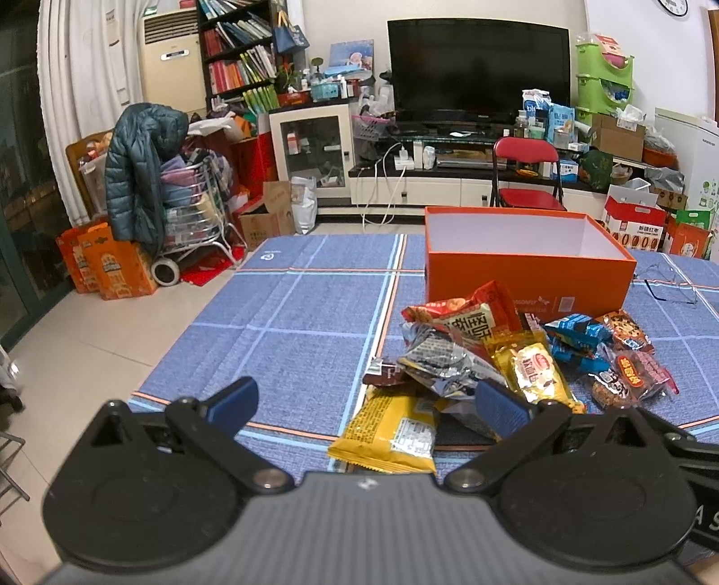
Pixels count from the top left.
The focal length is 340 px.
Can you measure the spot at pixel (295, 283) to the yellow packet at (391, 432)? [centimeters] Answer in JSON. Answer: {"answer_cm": 35}
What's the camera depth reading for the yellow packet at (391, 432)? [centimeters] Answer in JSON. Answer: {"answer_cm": 26}
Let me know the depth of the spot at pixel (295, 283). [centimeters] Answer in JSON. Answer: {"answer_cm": 55}
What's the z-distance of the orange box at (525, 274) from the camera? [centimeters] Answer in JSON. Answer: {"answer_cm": 37}
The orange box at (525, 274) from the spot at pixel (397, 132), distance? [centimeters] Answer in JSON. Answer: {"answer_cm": 151}
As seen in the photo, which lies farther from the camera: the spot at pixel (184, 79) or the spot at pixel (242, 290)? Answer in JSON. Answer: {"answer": "spot at pixel (184, 79)"}
